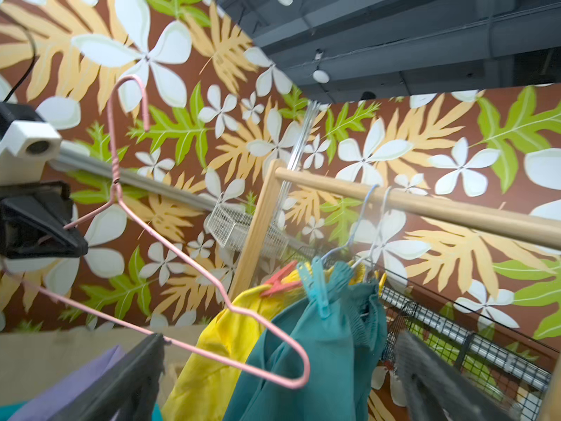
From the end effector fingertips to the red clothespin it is 178 millimetres.
